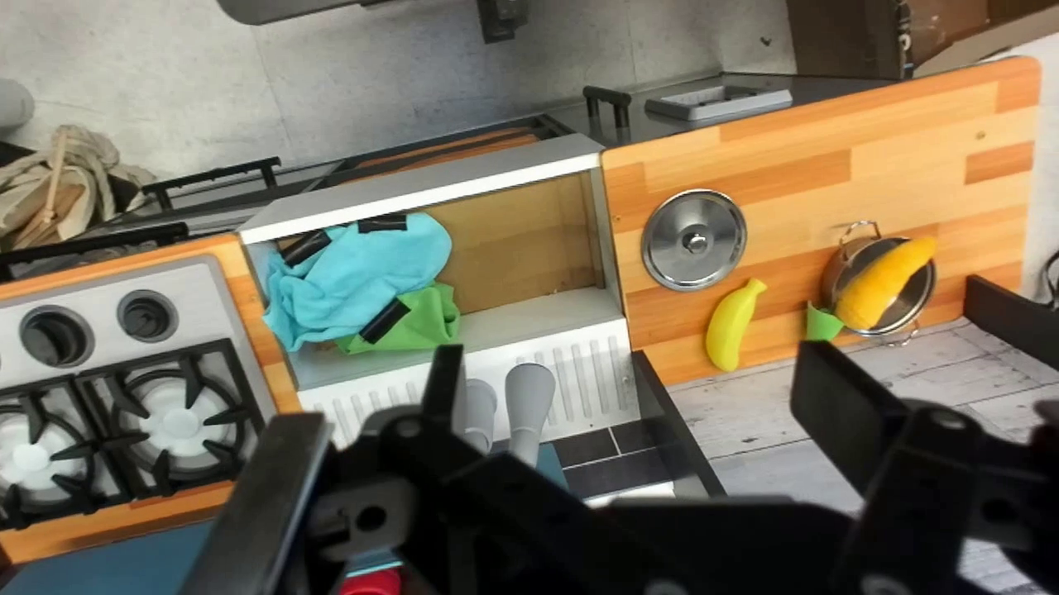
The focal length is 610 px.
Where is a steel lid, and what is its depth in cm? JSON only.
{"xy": [697, 226], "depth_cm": 56.2}
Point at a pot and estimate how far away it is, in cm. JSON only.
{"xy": [858, 253], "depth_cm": 57.9}
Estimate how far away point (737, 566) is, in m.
0.08
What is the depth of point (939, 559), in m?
0.07
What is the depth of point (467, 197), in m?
0.62
